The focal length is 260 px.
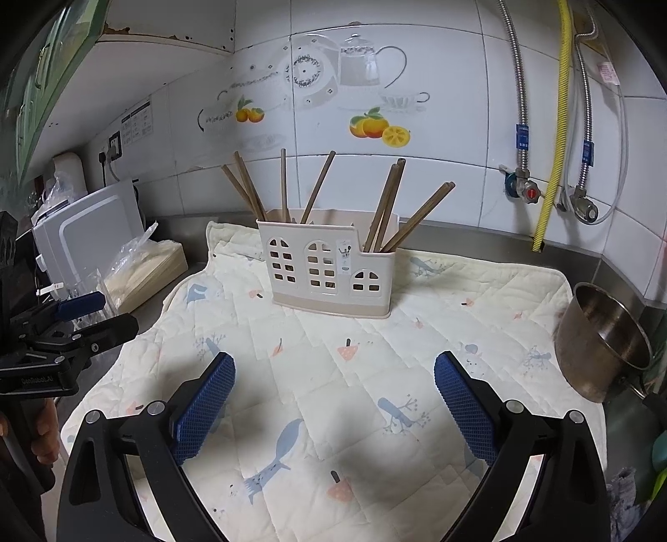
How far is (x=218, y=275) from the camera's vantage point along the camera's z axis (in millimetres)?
478

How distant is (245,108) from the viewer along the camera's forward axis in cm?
38.5

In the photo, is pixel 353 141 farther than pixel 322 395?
Yes

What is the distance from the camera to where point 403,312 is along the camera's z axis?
38.5cm

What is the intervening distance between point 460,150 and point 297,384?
0.41 metres

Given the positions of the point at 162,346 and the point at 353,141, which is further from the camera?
the point at 353,141

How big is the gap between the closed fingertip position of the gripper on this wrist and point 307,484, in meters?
0.15

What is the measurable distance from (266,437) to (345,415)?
0.09m

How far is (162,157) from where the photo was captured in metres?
0.48

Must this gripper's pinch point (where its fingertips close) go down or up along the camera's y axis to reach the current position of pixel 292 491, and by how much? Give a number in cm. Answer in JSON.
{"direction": "down", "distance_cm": 14.7}

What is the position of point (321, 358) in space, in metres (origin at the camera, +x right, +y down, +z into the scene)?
(-0.014, 0.094, 0.313)

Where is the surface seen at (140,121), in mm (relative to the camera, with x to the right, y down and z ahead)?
(-520, -437, 436)

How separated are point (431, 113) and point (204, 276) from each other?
50.7cm

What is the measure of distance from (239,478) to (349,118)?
50.2cm

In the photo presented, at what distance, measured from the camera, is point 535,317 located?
1.114 ft

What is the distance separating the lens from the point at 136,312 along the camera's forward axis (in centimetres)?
41.1

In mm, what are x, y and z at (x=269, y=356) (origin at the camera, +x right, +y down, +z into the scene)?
(-83, 95, 318)

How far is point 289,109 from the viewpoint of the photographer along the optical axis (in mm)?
372

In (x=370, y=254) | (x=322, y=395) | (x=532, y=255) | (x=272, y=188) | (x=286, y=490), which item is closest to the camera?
(x=286, y=490)

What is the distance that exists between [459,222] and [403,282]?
14.7 cm

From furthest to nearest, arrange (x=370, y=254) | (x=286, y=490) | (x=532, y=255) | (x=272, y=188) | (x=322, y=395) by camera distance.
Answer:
(x=272, y=188)
(x=532, y=255)
(x=370, y=254)
(x=322, y=395)
(x=286, y=490)

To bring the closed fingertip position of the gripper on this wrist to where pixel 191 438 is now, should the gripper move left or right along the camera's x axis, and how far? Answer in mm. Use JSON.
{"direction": "left", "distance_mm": 50}

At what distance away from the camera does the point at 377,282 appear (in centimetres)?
34.4

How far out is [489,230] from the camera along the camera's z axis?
38.0 cm

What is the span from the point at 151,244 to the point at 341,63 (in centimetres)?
55.0

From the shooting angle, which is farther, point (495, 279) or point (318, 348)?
point (495, 279)

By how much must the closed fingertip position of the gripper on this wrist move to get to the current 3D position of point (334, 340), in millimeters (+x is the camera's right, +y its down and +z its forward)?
(0, 40, 211)
